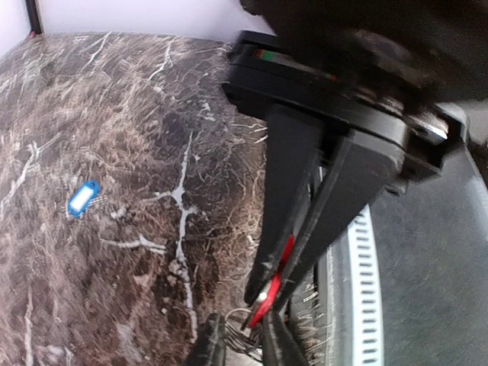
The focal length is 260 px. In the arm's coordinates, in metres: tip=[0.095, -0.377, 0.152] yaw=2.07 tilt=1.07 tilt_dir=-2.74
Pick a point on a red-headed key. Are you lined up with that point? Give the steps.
Red-headed key: at (274, 284)
Spot straight below the gripper: (215, 340)
Offset right in the picture ≈ 0.009 m
Offset up in the picture ≈ 0.013 m
Picture right, in the arm's axes = (cos(yaw), sin(yaw)) = (cos(2.07), sin(2.07)) = (-0.479, 0.878)
Picture up, in the arm's axes = (-sin(yaw), cos(yaw)) = (-0.878, -0.479)
Move = offset right * picture right + offset up * picture up = 0.009 * (-0.479, 0.878) + 0.013 * (-0.878, -0.479) = (-0.016, 0.002) m
Goal = tip + move = (0.095, -0.377) + (-0.016, 0.002) = (0.079, -0.375) m
Length of the move = sqrt((-0.016)^2 + 0.002^2) = 0.016 m
Lined up (within 0.02 m)? 0.016 < 0.02, so yes
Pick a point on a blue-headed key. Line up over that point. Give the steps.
Blue-headed key: at (82, 198)
Spot straight below the gripper: (215, 340)
Offset right in the picture ≈ -0.156 m
Offset up in the picture ≈ 0.132 m
Picture right, in the arm's axes = (cos(yaw), sin(yaw)) = (cos(2.07), sin(2.07)) = (-0.479, 0.878)
Picture up, in the arm's axes = (-sin(yaw), cos(yaw)) = (-0.878, -0.479)
Move = offset right * picture right + offset up * picture up = -0.156 * (-0.479, 0.878) + 0.132 * (-0.878, -0.479) = (-0.041, -0.200) m
Goal = tip + move = (0.095, -0.377) + (-0.041, -0.200) = (0.054, -0.577) m
Length of the move = sqrt((-0.041)^2 + (-0.200)^2) = 0.204 m
Already lined up (within 0.02 m)? 0.204 >= 0.02, so no
